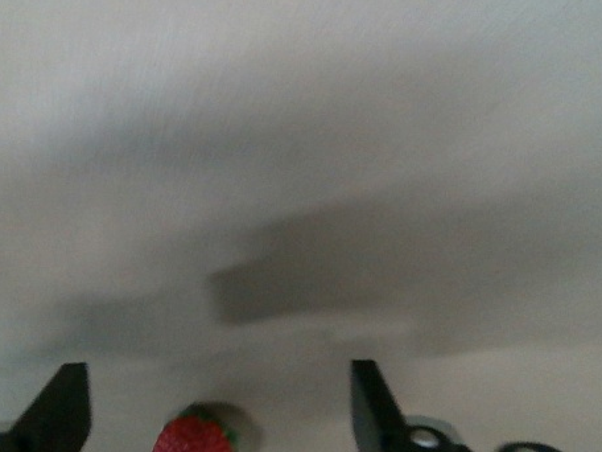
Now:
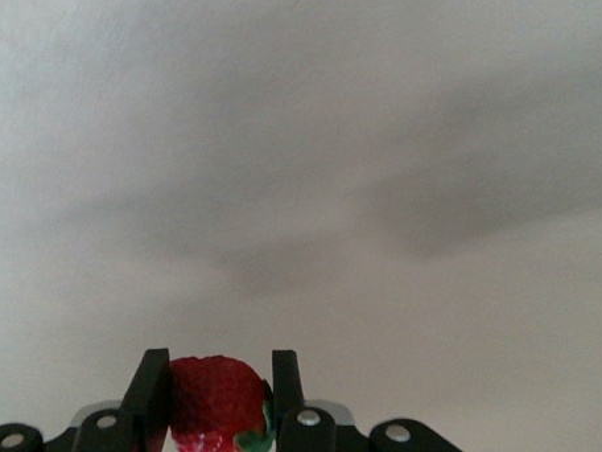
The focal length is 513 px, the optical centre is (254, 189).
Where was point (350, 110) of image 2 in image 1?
[539, 257]
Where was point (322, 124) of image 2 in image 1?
[499, 275]
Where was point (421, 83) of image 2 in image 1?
out of view
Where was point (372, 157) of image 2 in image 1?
[567, 318]
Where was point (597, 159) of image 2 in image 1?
out of view
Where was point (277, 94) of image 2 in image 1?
[440, 236]
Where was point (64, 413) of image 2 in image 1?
out of view
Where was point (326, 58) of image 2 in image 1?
[511, 193]
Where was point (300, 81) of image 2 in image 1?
[472, 220]
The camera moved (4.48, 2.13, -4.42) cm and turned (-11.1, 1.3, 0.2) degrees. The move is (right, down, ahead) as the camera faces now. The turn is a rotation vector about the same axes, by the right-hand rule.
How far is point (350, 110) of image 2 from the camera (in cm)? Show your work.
Same point in image 1: (539, 257)
Lens distortion: small
Corrected for the turn = (539, 257) rotated by (11.1, -1.3, -0.2) degrees = (522, 156)
Disparity in x = 522 − 350 = 172 px
Pixels from centre = 522 − 254 = 268 px
Depth = (focal length × move right − pixels from centre × move ahead) / disparity = (513 × 4.48 − 268 × (-4.42)) / 172 = (2298.24 − (-1184.56)) / 172 = 3482.8 / 172 = 20.2 cm
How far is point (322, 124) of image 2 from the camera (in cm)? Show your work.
Same point in image 1: (499, 275)
Lens distortion: small
Corrected for the turn = (499, 275) rotated by (11.1, -1.3, -0.2) degrees = (482, 174)
Disparity in x = 482 − 322 = 160 px
Pixels from centre = 482 − 254 = 228 px
Depth = (focal length × move right − pixels from centre × move ahead) / disparity = (513 × 4.48 − 228 × (-4.42)) / 160 = (2298.24 − (-1007.76)) / 160 = 3306 / 160 = 20.7 cm
